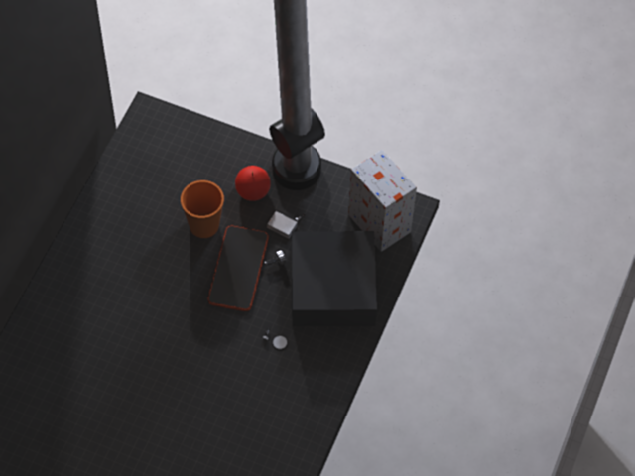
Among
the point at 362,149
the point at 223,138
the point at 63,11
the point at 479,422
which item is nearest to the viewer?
the point at 63,11

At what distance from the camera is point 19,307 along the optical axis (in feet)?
9.57

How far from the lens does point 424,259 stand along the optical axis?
373.4 centimetres

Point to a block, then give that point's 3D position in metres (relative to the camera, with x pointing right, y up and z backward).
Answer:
(282, 224), at (-0.062, 0.024, -2.989)

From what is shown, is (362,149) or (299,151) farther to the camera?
(362,149)

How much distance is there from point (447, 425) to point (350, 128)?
0.76 metres

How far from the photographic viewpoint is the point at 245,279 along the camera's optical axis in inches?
115.82

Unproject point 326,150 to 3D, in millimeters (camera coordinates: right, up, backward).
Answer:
(22, 201, -3868)

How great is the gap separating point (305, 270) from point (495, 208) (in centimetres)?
100.9

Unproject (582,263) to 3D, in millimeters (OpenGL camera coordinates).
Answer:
(586, -56, -3737)

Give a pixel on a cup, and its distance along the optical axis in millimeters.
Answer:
(202, 207), 2998 millimeters

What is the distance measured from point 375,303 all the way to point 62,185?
0.66 m

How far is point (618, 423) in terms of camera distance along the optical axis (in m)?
3.55

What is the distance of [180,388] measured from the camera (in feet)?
9.34

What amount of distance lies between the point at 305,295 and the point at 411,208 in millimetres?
241

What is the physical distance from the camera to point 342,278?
113.61 inches

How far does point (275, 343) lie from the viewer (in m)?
2.89

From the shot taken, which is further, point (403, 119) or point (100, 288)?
point (403, 119)

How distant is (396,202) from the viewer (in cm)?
286.1
